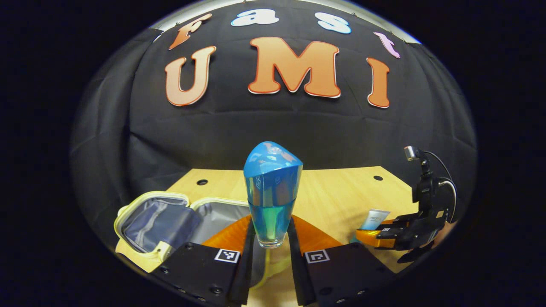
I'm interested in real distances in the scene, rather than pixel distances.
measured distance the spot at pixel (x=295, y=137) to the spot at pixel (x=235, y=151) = 11 in.
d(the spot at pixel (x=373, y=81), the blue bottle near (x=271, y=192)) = 29 in.
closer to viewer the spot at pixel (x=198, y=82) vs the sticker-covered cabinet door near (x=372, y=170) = Not in frame.
